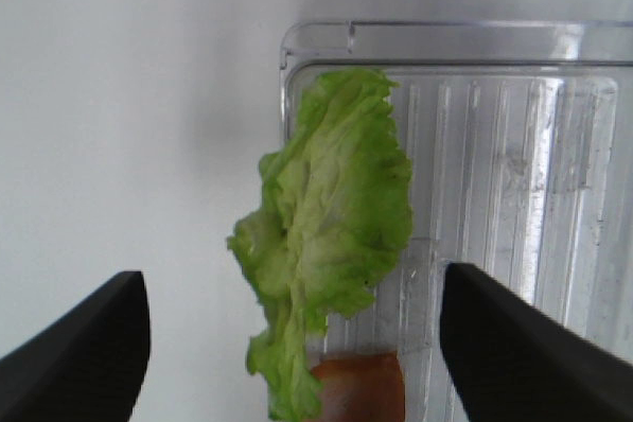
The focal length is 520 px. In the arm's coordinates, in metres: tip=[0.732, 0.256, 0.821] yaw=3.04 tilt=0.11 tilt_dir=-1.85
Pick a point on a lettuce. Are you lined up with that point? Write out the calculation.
Lettuce: pixel (328, 231)
Where the gripper would land: (289, 271)
Error right in the image ≈ 0.016 m
Error up in the image ≈ -0.008 m (measured in the arm's xy plane; from this camera angle, the point appears above the landing spot)
Image right, in the arm's axes = (cos(yaw), sin(yaw)) = (cos(3.04), sin(3.04)) = (-0.995, 0.101)
Image up, in the arm's axes = (-sin(yaw), cos(yaw)) = (-0.101, -0.995)
Move = error right * image right + error up * image up = 0.016 * (-0.995, 0.101) + (-0.008) * (-0.101, -0.995) = (-0.015, 0.010) m
Goal = tip + move = (0.732, 0.256) + (-0.015, 0.010) = (0.717, 0.266) m
Length of the move = sqrt((-0.015)^2 + 0.010^2) = 0.018 m
Lined up (within 0.02 m)? 0.018 < 0.02, so yes
